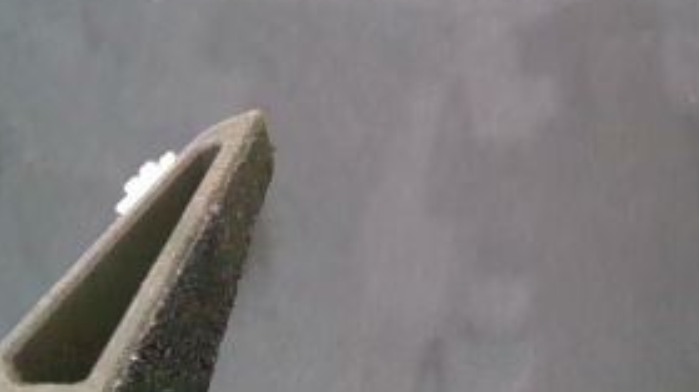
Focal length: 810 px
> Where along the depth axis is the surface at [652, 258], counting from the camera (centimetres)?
I'd estimate 29 centimetres.
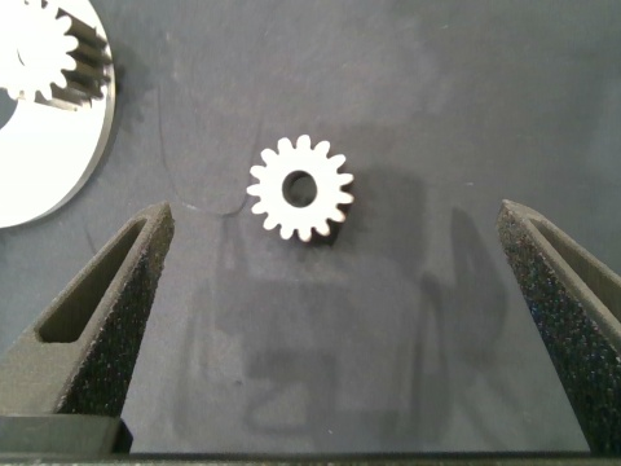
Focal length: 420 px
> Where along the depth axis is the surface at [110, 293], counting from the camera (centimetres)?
I'd estimate 9 centimetres.
